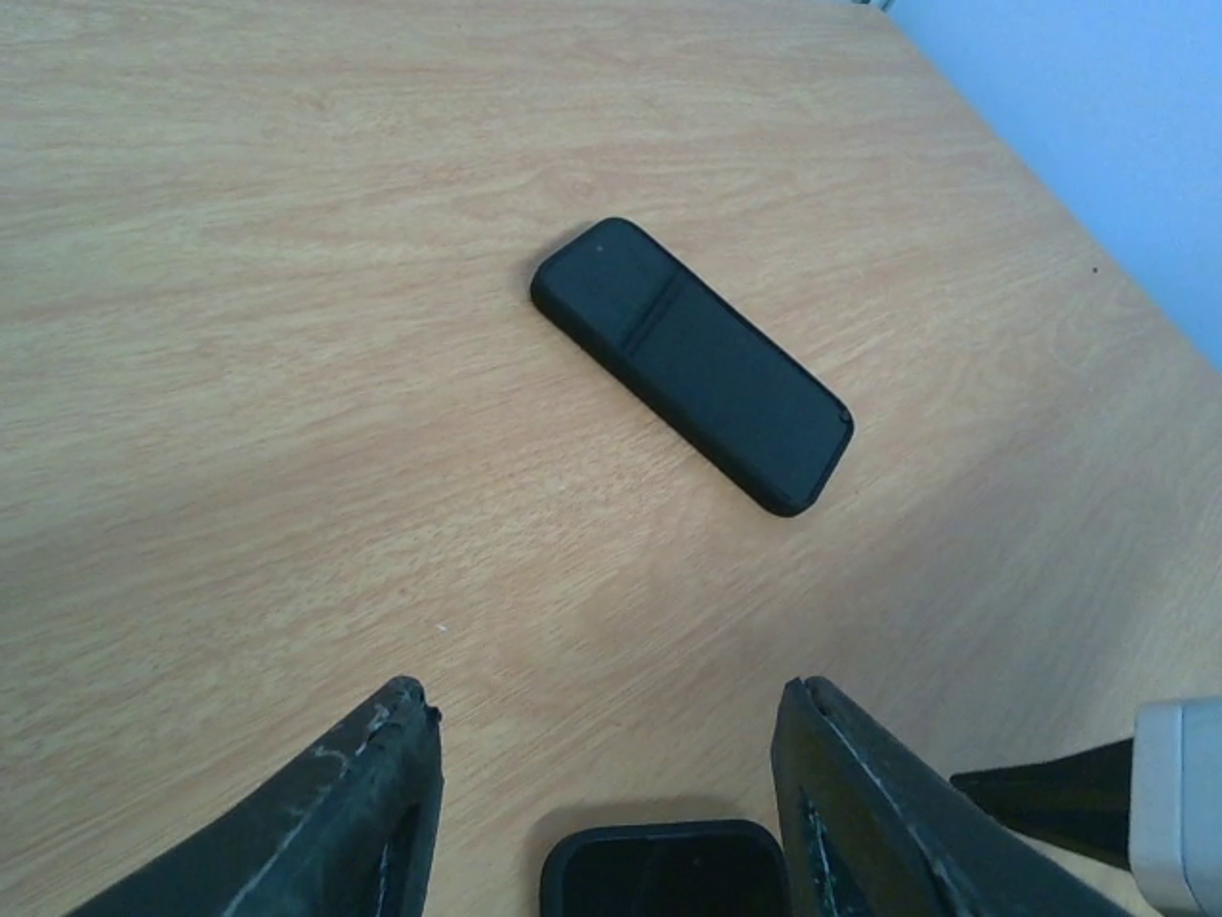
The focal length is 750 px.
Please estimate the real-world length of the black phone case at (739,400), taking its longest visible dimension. It's about 6.0 inches long.
